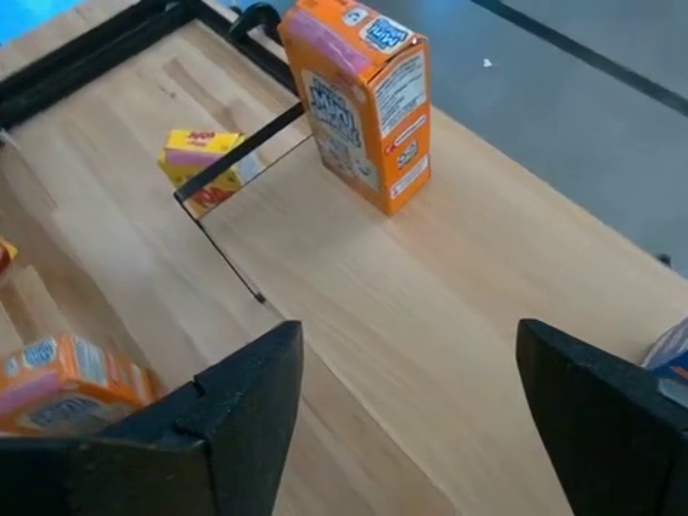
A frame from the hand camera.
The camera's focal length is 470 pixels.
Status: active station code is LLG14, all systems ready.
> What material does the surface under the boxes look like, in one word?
Wood
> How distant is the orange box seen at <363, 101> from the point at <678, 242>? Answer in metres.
I get 1.49 m.
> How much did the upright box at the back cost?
I can't tell what it cost from a photo.
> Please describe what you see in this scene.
Several brightly coloured packages sit on a pale wooden surface, with one standing upright near the back edge. A thin black divider and a black frame are at the upper left, and a grey floor is visible beyond the edge. The two dark fingers of a gripper reach in from the bottom.
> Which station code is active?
The code is LLG14.
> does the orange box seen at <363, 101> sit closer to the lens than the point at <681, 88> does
yes
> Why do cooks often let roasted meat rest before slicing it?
Resting helps the meat keep more of its juices when it is cut.
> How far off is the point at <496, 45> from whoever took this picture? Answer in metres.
Maybe 1.84 m.
